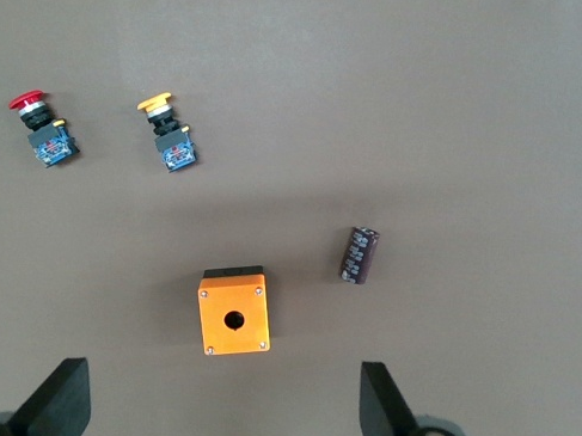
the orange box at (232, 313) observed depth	20.0 inches
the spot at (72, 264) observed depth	21.0 inches
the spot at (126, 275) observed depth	21.3 inches
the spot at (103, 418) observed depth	22.9 inches
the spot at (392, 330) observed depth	23.0 inches
